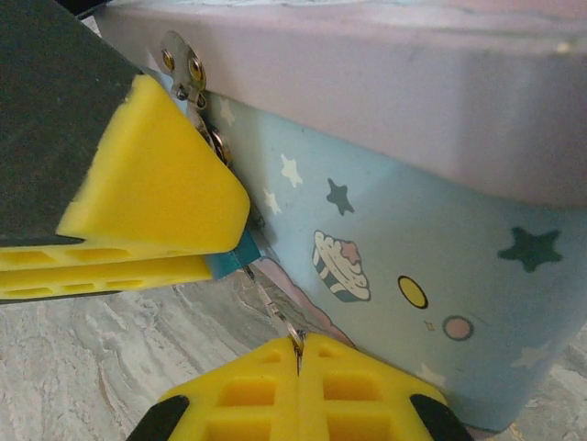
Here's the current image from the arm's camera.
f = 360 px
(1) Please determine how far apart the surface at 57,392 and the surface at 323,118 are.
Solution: 8.1 inches
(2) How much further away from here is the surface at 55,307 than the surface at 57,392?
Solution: 1.3 inches
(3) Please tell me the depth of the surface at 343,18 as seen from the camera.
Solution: 2.0 inches
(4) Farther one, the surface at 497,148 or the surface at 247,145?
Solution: the surface at 247,145
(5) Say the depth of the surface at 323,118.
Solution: 2.4 inches
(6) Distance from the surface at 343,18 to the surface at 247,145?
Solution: 1.8 inches
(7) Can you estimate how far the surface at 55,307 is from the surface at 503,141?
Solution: 9.9 inches
